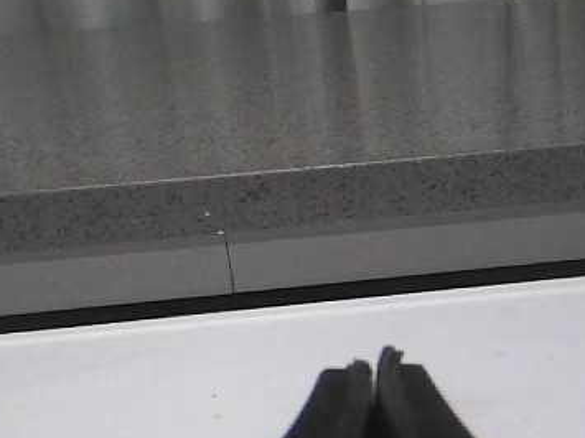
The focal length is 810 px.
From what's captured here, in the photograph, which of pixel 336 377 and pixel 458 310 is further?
pixel 458 310

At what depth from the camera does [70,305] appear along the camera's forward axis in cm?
56.1

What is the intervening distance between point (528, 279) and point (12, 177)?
1.149 feet

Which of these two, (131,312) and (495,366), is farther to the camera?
(131,312)

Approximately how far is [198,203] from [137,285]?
8.0 centimetres

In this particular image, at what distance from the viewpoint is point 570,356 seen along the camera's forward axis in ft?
1.478

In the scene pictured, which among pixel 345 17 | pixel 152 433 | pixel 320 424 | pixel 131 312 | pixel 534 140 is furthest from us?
pixel 345 17

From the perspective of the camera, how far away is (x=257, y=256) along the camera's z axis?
54.2 cm

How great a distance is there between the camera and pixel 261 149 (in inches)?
21.79

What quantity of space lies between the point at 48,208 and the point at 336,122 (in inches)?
8.19

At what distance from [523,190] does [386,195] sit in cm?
8.8

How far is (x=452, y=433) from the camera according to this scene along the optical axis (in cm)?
9.6

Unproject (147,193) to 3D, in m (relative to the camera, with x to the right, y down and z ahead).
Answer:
(-0.089, -0.016, 0.513)

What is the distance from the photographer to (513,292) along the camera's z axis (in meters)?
0.526

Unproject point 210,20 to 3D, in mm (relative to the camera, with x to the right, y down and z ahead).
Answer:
(-110, -267, 1112)

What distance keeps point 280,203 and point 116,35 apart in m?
0.634

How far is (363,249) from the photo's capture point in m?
0.540

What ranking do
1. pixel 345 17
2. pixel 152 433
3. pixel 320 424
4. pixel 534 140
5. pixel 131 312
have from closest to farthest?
pixel 320 424, pixel 152 433, pixel 534 140, pixel 131 312, pixel 345 17

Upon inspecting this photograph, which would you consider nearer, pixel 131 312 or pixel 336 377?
pixel 336 377

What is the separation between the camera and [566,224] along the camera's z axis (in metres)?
0.530

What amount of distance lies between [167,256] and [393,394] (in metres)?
0.443

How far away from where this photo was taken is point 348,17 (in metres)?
1.039

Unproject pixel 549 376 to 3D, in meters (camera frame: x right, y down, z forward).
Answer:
(0.142, 0.087, 0.435)
